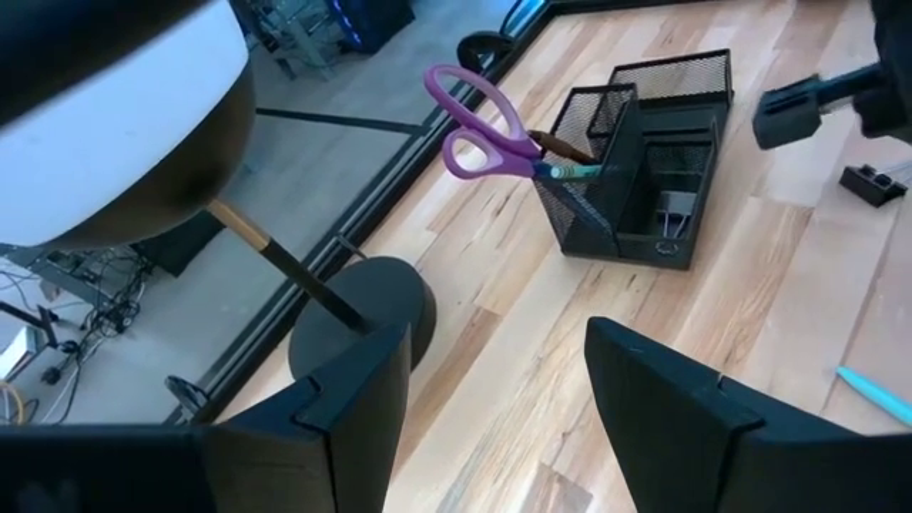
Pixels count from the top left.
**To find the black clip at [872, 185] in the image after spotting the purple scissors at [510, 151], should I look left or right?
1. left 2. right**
2

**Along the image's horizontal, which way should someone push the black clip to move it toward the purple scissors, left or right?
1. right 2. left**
2

